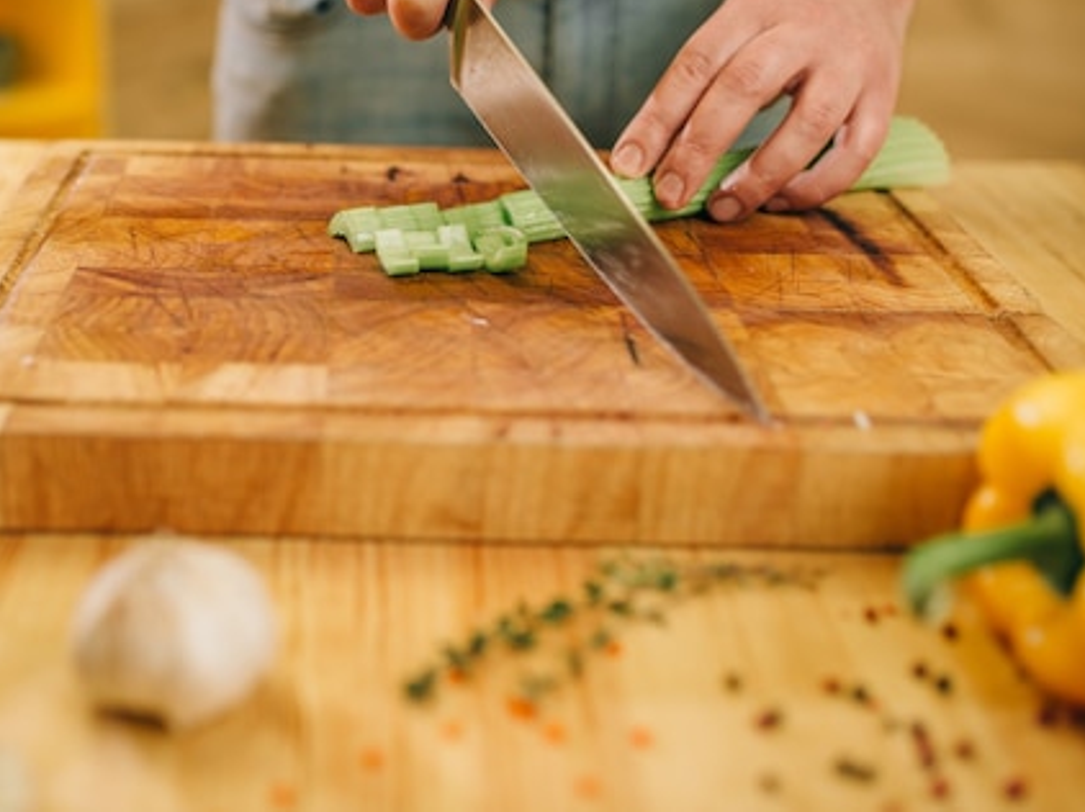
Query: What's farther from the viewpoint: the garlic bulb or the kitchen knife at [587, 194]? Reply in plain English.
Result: I think the kitchen knife.
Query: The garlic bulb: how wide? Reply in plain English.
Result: My estimate is 2.0 inches.
